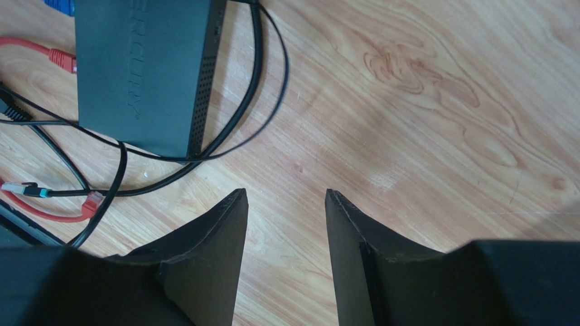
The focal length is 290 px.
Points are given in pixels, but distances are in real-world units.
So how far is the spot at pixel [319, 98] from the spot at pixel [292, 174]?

The distance of the spot at pixel [319, 98] from the spot at pixel [292, 174] is about 0.066 m.

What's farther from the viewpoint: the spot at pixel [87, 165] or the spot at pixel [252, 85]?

Looking at the spot at pixel [87, 165] and the spot at pixel [252, 85], the one further back is the spot at pixel [87, 165].

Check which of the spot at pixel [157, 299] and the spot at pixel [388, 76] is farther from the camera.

From the camera's viewpoint, the farther of the spot at pixel [157, 299] and the spot at pixel [388, 76] is the spot at pixel [388, 76].

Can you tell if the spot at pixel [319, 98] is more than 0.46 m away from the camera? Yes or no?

no

